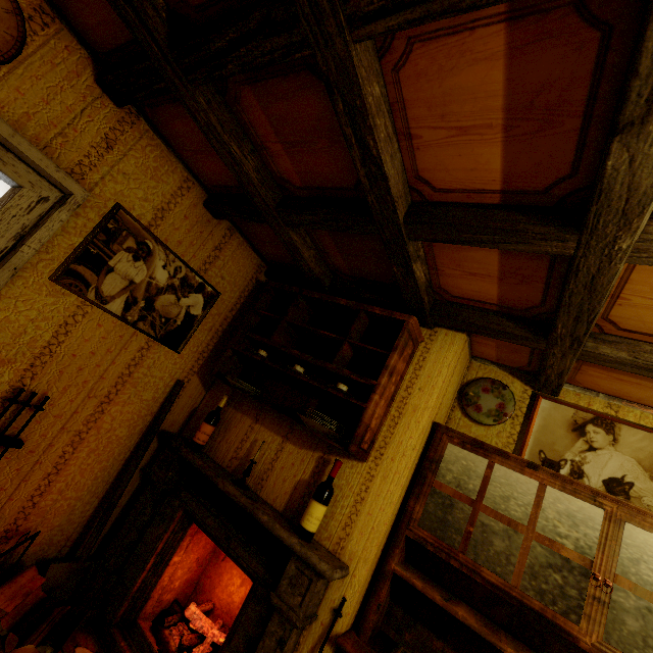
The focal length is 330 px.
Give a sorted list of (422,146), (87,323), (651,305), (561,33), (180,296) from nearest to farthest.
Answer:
(561,33)
(422,146)
(651,305)
(87,323)
(180,296)

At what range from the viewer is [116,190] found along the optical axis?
1.99 m

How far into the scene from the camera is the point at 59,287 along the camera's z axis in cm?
188

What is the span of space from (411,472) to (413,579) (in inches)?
21.2

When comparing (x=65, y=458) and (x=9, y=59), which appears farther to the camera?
(x=65, y=458)

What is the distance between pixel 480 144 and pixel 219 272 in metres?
2.12

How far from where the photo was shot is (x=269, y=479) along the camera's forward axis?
2.29 meters

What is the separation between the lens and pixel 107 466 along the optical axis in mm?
2369

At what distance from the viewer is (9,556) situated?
6.62 ft

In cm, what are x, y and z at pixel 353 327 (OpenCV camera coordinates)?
(19, 0, 230)

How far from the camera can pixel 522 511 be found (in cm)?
173

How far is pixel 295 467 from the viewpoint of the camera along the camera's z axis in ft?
7.40

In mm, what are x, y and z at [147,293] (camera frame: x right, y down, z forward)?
(-1250, -231, 2279)

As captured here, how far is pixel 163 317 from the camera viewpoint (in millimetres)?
2420

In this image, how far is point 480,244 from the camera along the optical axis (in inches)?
57.2

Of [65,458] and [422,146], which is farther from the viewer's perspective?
[65,458]

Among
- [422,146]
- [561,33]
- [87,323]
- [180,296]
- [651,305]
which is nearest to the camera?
[561,33]

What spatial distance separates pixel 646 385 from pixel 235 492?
2593mm

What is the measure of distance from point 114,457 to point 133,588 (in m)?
0.87

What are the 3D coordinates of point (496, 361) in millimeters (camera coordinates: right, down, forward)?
(1357, 281, 2607)

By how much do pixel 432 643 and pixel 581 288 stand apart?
2.12m

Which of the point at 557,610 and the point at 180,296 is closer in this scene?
the point at 557,610

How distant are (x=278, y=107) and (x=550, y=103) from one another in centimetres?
107
